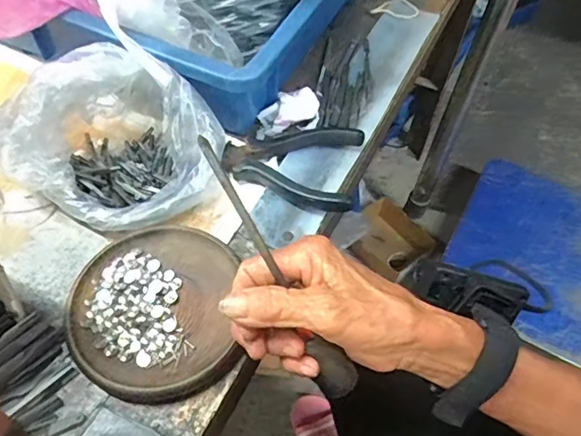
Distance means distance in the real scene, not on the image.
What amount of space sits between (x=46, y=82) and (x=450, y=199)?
1044mm

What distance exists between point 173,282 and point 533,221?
915 millimetres

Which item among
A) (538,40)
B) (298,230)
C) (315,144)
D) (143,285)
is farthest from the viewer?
(538,40)

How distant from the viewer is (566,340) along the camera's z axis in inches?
35.03

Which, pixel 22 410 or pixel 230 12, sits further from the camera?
pixel 230 12

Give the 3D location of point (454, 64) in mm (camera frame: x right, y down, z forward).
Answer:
(338, -317, 1051)

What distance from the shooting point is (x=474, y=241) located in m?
1.003

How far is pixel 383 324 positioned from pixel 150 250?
0.573 ft

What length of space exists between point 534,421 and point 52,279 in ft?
1.040

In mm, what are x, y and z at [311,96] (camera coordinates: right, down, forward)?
(18, -102, 426)

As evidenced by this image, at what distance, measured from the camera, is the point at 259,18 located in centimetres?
42.5

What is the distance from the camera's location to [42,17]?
379mm

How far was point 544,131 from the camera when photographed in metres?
1.400

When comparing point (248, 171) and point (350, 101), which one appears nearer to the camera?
point (248, 171)

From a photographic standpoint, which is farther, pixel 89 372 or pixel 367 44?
pixel 367 44

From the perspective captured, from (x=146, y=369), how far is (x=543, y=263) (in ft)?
2.942

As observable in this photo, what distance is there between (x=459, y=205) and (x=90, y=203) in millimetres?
1031

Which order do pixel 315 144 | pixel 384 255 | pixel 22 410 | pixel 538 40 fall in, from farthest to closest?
pixel 538 40, pixel 384 255, pixel 315 144, pixel 22 410

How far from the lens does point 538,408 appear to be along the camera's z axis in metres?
0.294

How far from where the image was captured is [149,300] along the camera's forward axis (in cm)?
33.0

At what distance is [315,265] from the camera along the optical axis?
27.8 cm

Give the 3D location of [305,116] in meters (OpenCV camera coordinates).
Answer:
(0.012, -0.085, 0.426)

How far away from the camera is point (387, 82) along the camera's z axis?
46.6 centimetres
